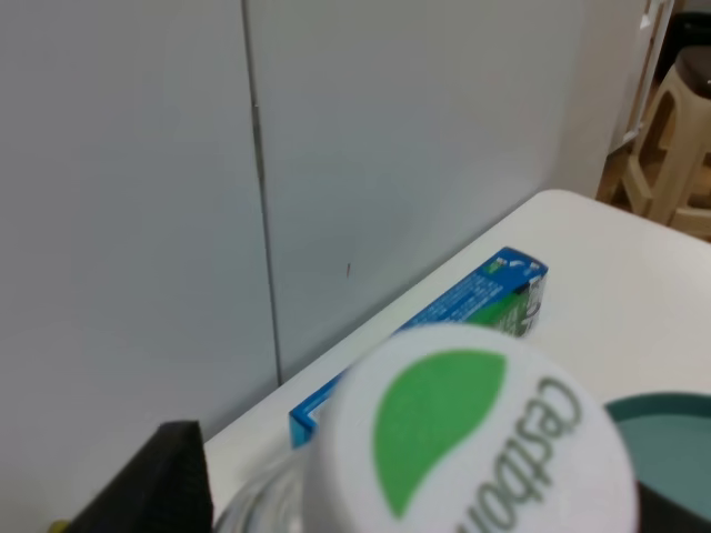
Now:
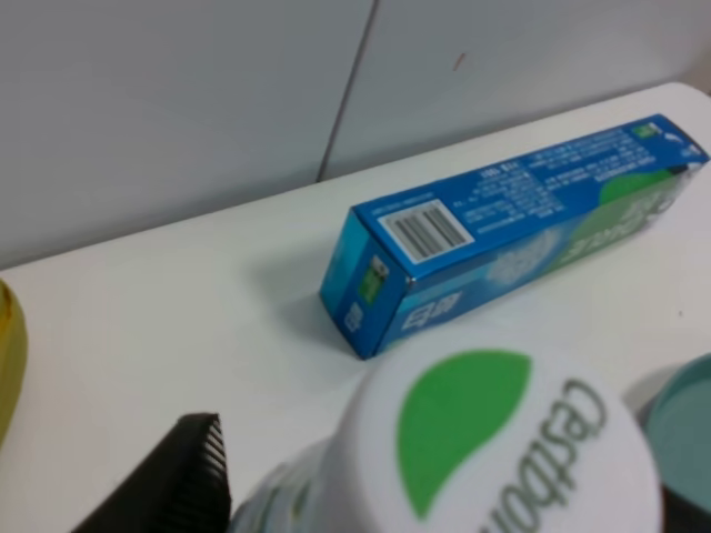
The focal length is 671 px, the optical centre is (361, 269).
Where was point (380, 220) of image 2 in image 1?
[309, 415]
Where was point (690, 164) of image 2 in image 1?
[531, 280]
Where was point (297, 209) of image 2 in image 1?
[269, 412]
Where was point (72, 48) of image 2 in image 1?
[89, 393]
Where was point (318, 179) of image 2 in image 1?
[279, 383]
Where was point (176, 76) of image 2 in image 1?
[155, 376]
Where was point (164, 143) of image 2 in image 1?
[163, 413]
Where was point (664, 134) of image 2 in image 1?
[509, 263]
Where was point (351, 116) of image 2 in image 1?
[284, 337]
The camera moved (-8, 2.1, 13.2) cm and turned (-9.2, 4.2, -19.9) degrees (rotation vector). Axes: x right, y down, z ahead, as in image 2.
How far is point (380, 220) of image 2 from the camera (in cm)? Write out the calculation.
Same point in image 1: (309, 415)
Lens distortion: small
Without the rotation = (309, 415) rotated by (9.2, -4.2, 19.9) degrees = (234, 274)
Parallax in x = 234 − 380 = -146 px
Pixels from centre = 234 − 361 = -127 px
Depth = (focal length × move right − pixels from centre × move ahead) ÷ parallax = (671 × (-8) − (-127) × 13.2) ÷ (-146) = (-5368 − (-1676.4)) ÷ (-146) = -3691.6 ÷ (-146) = 25.3 cm
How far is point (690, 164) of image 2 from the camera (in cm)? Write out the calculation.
Same point in image 1: (531, 280)
Lens distortion: small
Without the rotation = (531, 280) rotated by (9.2, -4.2, 19.9) degrees = (486, 223)
Parallax in x = 486 − 690 = -204 px
Pixels from centre = 486 − 361 = 125 px
Depth = (focal length × move right − pixels from centre × move ahead) ÷ parallax = (671 × (-8) − 125 × 13.2) ÷ (-204) = (-5368 − 1650) ÷ (-204) = -7018 ÷ (-204) = 34.4 cm
